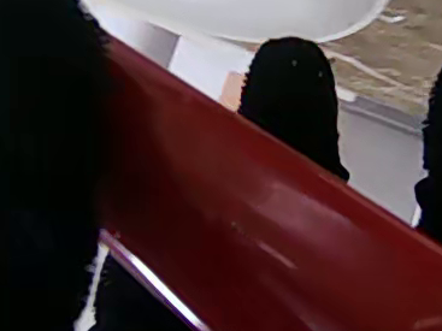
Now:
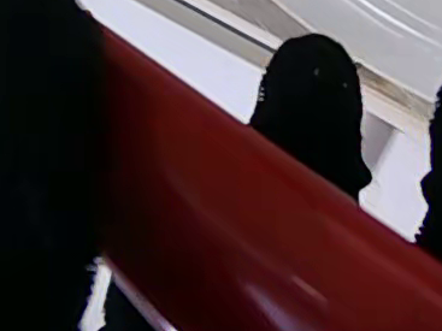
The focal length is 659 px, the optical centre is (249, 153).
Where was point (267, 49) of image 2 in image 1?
out of view
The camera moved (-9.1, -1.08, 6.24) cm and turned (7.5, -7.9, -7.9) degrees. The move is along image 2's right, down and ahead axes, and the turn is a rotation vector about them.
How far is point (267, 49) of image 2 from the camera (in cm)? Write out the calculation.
Same point in image 1: out of view, so can't triangulate
Estimated depth ≈ 49.6 cm
